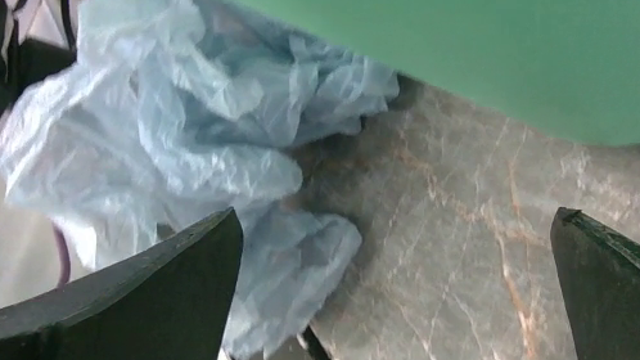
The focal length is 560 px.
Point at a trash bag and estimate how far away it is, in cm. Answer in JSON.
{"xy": [148, 139], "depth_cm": 19.4}
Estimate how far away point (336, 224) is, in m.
0.246
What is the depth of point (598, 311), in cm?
11.6
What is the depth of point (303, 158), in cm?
28.7
